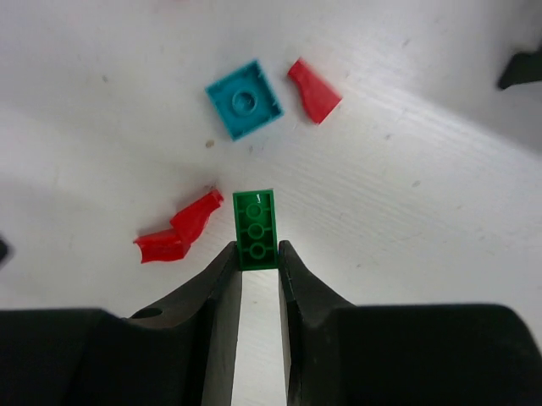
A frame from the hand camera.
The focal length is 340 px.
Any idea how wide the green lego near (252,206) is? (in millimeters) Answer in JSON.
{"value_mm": 15}

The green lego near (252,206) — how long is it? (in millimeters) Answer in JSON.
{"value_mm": 31}

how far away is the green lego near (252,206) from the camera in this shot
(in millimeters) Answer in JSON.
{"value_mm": 130}

